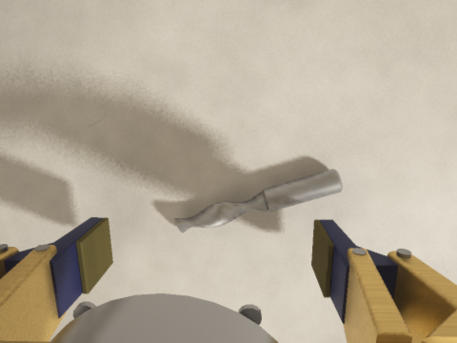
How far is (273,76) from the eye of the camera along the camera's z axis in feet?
0.475

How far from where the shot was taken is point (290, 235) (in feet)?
0.524

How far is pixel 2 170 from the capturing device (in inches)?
6.48

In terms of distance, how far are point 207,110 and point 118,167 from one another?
54 millimetres

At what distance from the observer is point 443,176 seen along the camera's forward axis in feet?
0.485

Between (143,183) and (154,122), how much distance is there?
1.25 inches

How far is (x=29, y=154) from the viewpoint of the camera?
0.531 ft

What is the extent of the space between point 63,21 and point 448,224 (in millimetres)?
212

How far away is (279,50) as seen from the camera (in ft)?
0.466

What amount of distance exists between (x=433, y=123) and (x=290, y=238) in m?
0.089

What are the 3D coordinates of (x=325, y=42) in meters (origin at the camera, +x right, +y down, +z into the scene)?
(0.045, -0.059, 0.140)

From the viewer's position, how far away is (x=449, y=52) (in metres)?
0.137

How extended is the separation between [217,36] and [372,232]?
4.87 inches

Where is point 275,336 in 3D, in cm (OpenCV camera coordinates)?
(2.7, 9.3, 17.2)

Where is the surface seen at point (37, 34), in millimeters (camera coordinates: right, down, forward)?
(-91, -65, 149)

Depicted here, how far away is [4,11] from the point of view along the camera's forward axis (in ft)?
0.487

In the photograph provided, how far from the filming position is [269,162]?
0.153 meters
